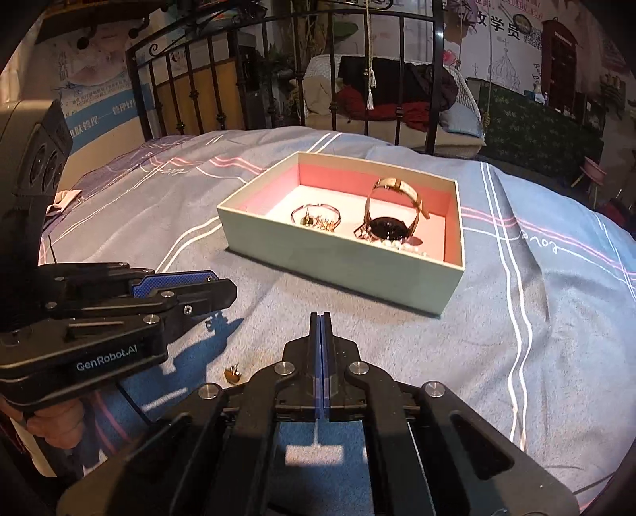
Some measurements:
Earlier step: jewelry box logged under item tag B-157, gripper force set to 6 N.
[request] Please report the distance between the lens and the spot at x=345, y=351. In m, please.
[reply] It's roughly 0.095 m from the lens.
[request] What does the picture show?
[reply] Black grippers are near an open pale green box with a pink lining, holding a watch and other jewelry, on a blue-gray bed cover with white and pink lines.
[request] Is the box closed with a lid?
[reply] No, it's open.
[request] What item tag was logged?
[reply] B-157
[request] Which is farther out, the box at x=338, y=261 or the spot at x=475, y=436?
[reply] The box at x=338, y=261, by depth.
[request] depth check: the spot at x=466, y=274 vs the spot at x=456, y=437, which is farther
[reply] The spot at x=466, y=274 is farther.
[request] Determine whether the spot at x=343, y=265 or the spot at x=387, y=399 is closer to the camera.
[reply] The spot at x=387, y=399 is closest.
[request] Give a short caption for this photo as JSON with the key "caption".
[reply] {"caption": "Black grippers near an open jewelry box on a blue-gray bedspread"}
